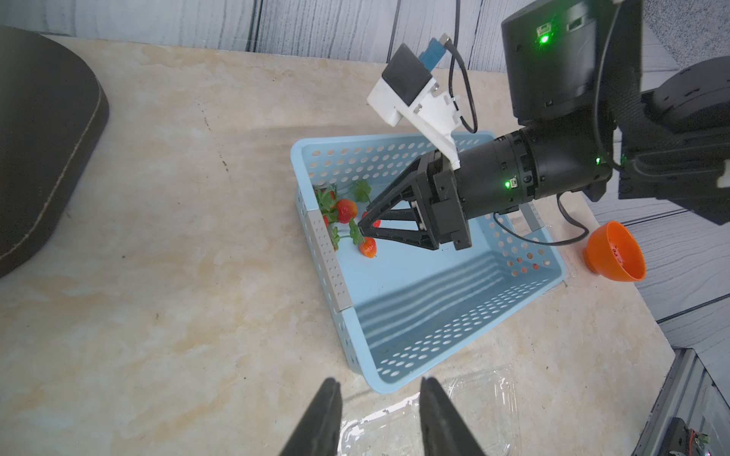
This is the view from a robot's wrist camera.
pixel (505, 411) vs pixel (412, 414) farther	pixel (505, 411)
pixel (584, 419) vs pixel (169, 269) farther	pixel (584, 419)
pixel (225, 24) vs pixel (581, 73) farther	pixel (225, 24)
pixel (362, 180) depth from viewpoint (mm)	315
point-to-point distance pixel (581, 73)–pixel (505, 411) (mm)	335
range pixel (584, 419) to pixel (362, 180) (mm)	441
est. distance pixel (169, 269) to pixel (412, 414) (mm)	264
